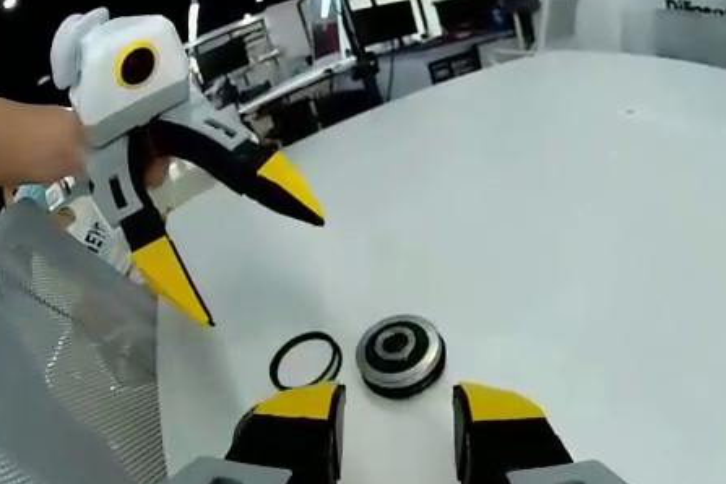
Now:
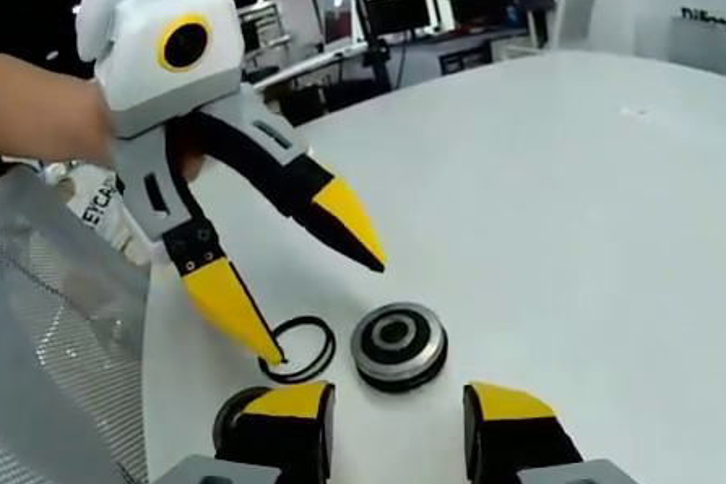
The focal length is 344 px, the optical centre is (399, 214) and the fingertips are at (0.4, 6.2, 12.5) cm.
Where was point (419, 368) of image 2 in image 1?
[419, 375]
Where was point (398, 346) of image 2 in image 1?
[400, 356]
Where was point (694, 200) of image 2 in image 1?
[682, 197]
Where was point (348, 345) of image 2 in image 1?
[353, 356]
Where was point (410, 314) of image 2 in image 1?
[409, 325]
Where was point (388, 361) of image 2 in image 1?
[391, 370]
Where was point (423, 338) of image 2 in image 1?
[422, 347]
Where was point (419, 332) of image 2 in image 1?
[419, 341]
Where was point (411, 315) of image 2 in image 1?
[411, 327]
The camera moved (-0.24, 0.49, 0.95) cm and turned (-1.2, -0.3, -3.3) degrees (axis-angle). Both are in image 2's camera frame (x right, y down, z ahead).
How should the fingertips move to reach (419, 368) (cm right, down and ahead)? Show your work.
Same point in image 1: (419, 375)
Lens distortion: small
Corrected for the turn = (419, 375) rotated by (1.2, 0.3, 3.3) degrees = (412, 367)
Disparity in x = 412 - 419 = -7 px, too small to triangulate
Depth ≈ 12.8 cm
Right of the camera ≈ 0.8 cm
Down from the camera ≈ 6.1 cm
From the fingertips = (right, down, depth) - fingertips = (0.8, 6.1, 12.8) - (0.4, 6.2, 12.5) = (0.4, -0.1, 0.3) cm
If I closed now, would that point be between the fingertips? yes
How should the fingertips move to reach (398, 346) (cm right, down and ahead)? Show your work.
Same point in image 1: (400, 356)
Lens distortion: small
Corrected for the turn = (400, 356) rotated by (1.2, 0.3, 3.3) degrees = (394, 348)
Disparity in x = 394 - 398 = -4 px, too small to triangulate
Depth ≈ 13.5 cm
Right of the camera ≈ 0.0 cm
Down from the camera ≈ 5.5 cm
From the fingertips = (right, down, depth) - fingertips = (0.0, 5.5, 13.5) - (0.4, 6.2, 12.5) = (-0.4, -0.7, 1.0) cm
If I closed now, would that point be between the fingertips? maybe
